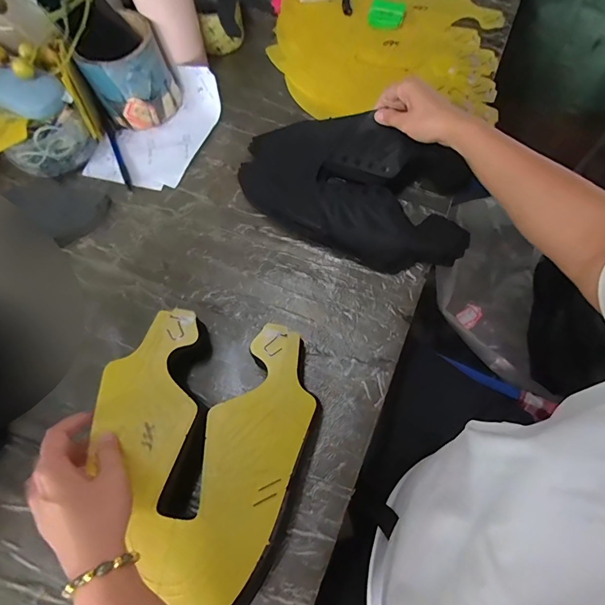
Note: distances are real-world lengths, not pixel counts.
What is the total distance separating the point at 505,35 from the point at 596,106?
78.7 centimetres

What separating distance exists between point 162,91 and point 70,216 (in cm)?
21.7

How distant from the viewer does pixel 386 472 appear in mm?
559

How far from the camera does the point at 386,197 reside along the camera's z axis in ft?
1.687

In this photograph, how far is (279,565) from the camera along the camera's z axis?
37.7 cm

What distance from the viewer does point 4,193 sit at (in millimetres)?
579

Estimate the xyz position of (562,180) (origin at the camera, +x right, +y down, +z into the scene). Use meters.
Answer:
(0.268, -0.125, 0.386)

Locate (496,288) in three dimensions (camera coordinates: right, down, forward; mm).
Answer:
(386, -27, 742)

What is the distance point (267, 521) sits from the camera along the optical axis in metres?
0.354

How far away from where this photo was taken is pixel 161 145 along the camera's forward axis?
600 millimetres

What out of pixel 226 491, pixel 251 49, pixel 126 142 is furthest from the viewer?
pixel 251 49

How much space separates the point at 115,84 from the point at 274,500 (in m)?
0.554

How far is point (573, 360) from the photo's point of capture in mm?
579

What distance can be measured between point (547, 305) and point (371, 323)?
384 mm

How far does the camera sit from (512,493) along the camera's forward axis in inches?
9.22

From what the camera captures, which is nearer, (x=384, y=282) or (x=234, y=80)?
(x=384, y=282)

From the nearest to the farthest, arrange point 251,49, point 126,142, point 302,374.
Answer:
point 302,374, point 126,142, point 251,49

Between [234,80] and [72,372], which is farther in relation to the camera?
[234,80]

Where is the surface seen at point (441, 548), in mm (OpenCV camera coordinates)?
(108, 190, 281)

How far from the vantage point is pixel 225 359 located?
46.9 cm

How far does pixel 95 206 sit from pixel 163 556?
443mm

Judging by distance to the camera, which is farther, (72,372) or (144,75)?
(144,75)

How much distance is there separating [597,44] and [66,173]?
134.7 cm
